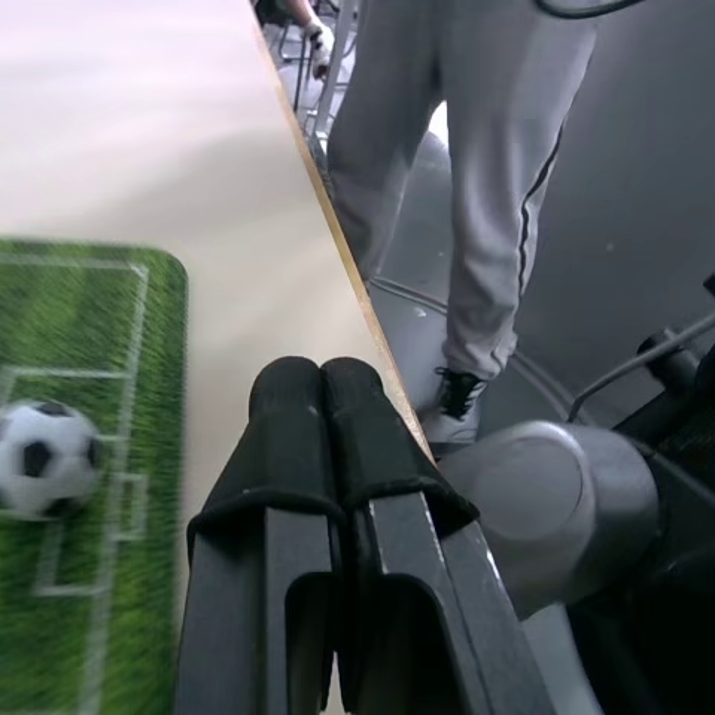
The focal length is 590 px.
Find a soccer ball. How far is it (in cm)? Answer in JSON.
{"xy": [37, 461], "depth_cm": 11.2}
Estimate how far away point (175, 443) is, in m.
0.134
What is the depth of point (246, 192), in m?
0.232
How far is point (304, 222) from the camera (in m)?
0.220
